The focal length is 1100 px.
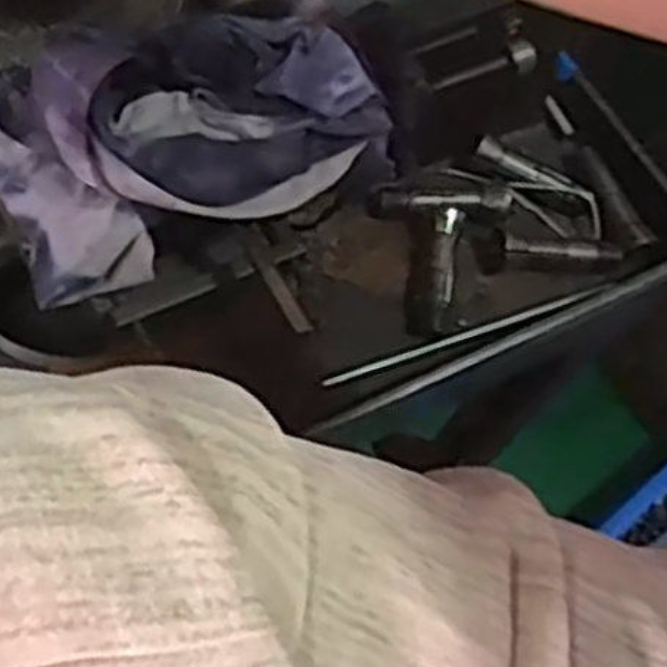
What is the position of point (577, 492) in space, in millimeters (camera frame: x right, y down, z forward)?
(284, 181, 1433)

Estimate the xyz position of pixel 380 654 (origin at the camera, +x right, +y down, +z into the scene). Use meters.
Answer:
(0.011, 0.087, 0.331)

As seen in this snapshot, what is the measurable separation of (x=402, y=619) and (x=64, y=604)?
0.10 m

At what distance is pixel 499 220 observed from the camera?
685 millimetres

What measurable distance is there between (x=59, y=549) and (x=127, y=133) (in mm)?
155

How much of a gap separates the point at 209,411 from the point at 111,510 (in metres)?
0.05

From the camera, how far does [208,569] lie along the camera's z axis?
0.929ft

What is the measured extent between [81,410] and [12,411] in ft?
0.06

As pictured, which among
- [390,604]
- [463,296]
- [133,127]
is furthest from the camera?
[463,296]

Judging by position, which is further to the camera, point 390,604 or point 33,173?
point 33,173

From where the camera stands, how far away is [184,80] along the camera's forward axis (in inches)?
15.19

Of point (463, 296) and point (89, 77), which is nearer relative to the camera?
point (89, 77)

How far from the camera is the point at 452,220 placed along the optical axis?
0.66 metres

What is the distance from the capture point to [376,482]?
1.184 ft

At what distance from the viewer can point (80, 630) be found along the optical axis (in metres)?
0.27

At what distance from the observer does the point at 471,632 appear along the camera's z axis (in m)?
0.34

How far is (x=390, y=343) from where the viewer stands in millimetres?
643

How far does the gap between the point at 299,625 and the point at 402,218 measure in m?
0.39

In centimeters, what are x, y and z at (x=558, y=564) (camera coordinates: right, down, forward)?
(6.7, 6.9, 37.4)

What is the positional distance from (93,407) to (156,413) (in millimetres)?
22

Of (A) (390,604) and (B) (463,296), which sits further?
(B) (463,296)

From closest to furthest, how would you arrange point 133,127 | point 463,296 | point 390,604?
point 390,604, point 133,127, point 463,296

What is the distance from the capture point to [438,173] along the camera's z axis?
2.254 ft
